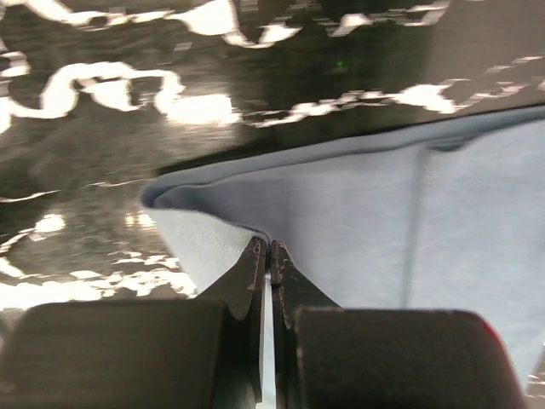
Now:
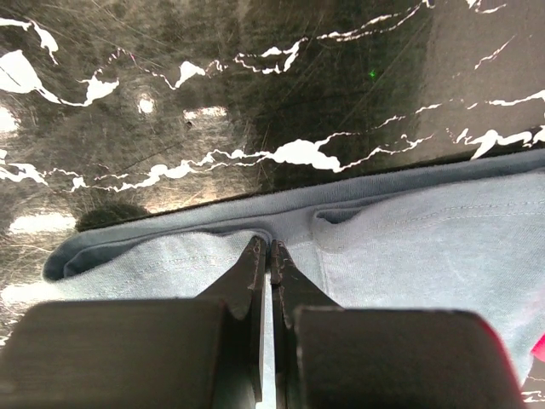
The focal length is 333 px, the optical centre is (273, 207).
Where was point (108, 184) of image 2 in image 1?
[255, 120]
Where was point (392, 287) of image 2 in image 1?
[470, 221]
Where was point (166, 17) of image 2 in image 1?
out of view
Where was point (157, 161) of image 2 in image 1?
[303, 100]
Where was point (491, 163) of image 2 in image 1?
out of view
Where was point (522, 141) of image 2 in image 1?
out of view
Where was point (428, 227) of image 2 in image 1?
[510, 163]
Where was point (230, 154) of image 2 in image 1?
[364, 95]
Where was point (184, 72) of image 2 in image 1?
[347, 22]
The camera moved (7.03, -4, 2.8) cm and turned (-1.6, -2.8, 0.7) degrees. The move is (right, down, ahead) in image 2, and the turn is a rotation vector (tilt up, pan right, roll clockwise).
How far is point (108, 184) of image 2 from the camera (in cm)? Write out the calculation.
Match in image 1: (255, 120)
Lens distortion: small
Corrected for the turn = (255, 120) rotated by (1.6, 2.8, -0.7) degrees = (270, 110)
Shift in x = 270 - 108 = 162 px
Pixels from centre = 270 - 273 = -3 px
Depth = (focal length * move right - pixels from centre * move ahead) / shift = (333 * 7.03 - (-3) * 2.8) / 162 = (2340.99 - (-8.4)) / 162 = 2349.39 / 162 = 14.5 cm
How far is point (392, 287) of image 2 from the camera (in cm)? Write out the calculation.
Match in image 1: (470, 221)
Lens distortion: small
Corrected for the turn = (470, 221) rotated by (1.6, 2.8, -0.7) degrees = (493, 209)
Shift in x = 493 - 392 = 101 px
Pixels from centre = 493 - 273 = 220 px
Depth = (focal length * move right - pixels from centre * move ahead) / shift = (333 * 7.03 - 220 * 2.8) / 101 = (2340.99 - 616) / 101 = 1724.99 / 101 = 17.1 cm
